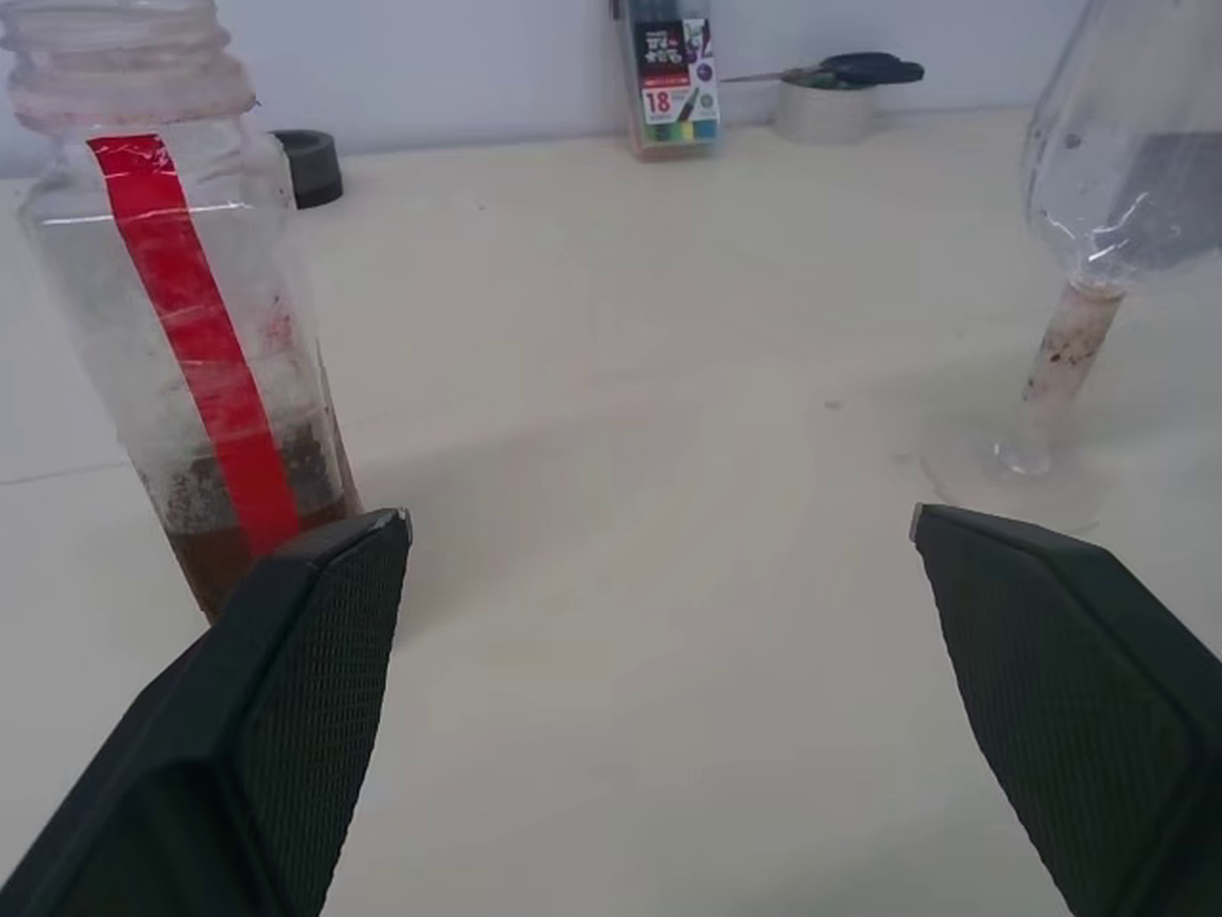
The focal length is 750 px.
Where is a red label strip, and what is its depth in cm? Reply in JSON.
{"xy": [149, 209], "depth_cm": 13.8}
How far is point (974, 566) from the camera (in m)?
0.089
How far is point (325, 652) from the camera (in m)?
0.072
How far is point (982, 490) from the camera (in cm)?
27.8
